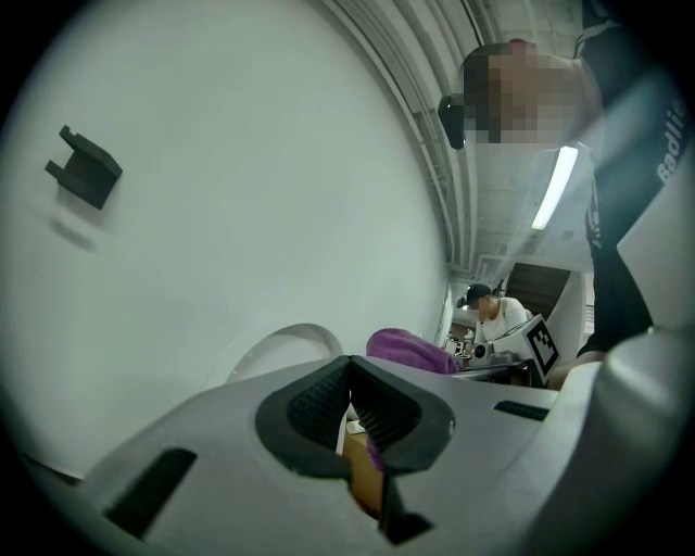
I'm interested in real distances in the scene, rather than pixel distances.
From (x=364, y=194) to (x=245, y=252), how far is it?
59.2cm

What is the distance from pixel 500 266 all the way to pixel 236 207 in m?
3.775

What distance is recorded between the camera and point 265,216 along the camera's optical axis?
16.19 inches

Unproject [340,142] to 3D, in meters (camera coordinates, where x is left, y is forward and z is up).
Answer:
(0.029, 0.567, 0.562)

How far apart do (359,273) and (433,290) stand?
1.893 meters

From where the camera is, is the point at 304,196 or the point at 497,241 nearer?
the point at 304,196

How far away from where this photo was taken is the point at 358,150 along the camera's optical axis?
661 mm

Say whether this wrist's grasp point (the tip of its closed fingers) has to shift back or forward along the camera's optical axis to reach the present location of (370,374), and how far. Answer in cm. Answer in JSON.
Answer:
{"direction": "back", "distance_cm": 2.6}

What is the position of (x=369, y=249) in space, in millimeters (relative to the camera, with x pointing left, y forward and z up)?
(-114, 830, 148)

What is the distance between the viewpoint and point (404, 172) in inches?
41.29

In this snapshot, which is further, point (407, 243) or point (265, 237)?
point (407, 243)

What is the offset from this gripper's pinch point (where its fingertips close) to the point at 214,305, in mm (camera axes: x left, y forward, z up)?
(335, 227, -15)

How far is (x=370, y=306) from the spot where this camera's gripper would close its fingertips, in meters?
0.823

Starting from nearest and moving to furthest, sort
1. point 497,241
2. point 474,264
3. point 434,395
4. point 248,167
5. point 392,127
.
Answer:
point 434,395 → point 248,167 → point 392,127 → point 497,241 → point 474,264

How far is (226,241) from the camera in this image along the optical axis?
13.51 inches

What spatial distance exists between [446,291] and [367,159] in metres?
3.619

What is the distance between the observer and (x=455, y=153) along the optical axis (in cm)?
102.0

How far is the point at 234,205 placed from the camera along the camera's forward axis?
0.341m

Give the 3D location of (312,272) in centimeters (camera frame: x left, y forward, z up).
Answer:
(12.4, 57.0, 2.1)

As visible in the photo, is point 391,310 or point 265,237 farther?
point 391,310

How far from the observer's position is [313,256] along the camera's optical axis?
565 millimetres

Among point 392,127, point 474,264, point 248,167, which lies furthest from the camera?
point 474,264

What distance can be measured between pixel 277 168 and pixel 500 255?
10.466 ft

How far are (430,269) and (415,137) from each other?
4.717ft

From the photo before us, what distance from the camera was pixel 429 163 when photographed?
3.847 feet

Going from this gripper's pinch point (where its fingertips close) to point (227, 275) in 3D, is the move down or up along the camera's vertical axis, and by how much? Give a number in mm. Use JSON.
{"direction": "up", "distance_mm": 60}

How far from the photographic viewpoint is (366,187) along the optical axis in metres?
0.740
